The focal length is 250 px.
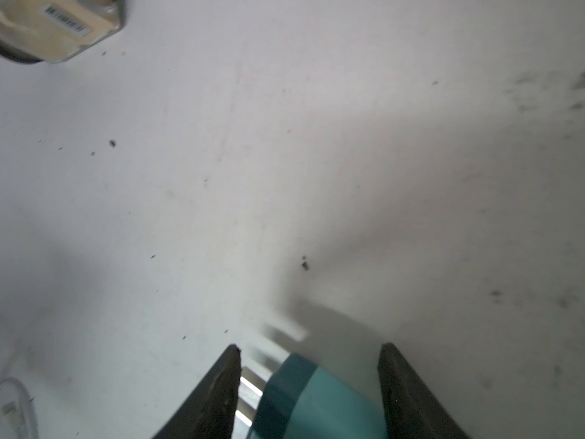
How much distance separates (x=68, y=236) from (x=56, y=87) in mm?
119

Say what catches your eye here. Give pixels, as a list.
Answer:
- teal plug [314,395]

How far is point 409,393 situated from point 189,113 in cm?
16.0

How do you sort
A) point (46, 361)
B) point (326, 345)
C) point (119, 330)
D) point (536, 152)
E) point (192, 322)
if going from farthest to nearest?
point (46, 361)
point (119, 330)
point (192, 322)
point (326, 345)
point (536, 152)

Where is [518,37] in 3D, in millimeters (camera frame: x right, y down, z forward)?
(80, -61, 80)

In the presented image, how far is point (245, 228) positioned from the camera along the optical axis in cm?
12.6

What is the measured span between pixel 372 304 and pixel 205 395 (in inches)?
2.54

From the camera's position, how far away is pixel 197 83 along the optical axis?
0.479ft

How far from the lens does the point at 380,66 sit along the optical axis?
10.1cm

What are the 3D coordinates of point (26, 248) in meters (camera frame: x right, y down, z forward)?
(-0.217, 0.022, 0.220)

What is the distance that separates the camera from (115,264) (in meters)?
0.169

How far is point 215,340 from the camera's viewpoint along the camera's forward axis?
0.131 metres

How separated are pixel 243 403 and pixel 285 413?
1.83 inches

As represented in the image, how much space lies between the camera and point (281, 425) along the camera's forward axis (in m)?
0.087

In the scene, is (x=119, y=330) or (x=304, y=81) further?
(x=119, y=330)

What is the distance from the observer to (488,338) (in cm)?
8.1

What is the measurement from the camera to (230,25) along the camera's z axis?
0.137 meters

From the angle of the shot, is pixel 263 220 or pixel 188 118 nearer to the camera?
pixel 263 220
